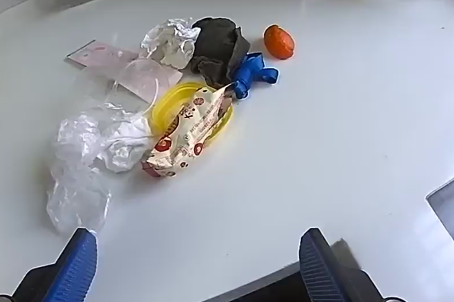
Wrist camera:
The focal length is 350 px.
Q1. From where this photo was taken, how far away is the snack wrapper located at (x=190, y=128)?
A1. Depth: 12.5 inches.

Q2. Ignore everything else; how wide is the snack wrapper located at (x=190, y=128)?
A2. Close to 1.4 inches.

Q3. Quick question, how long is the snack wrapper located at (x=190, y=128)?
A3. I'd guess 4.0 inches.

